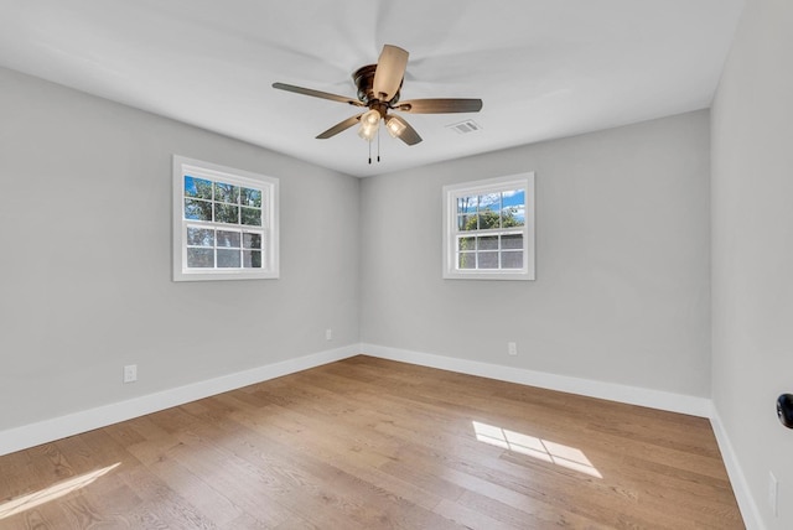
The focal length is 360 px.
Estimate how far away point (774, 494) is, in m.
1.38
